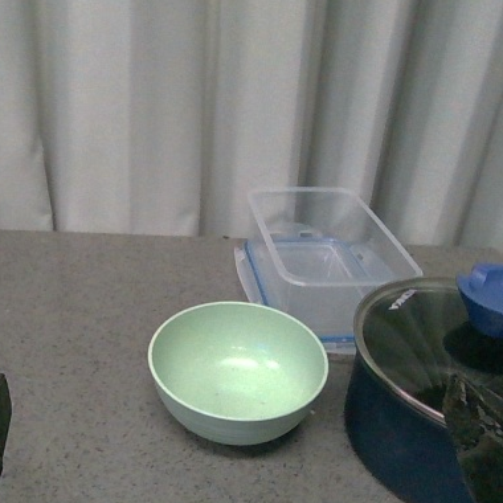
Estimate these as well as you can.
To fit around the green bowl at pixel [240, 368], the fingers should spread 13 cm.
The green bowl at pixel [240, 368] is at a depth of 45 cm.
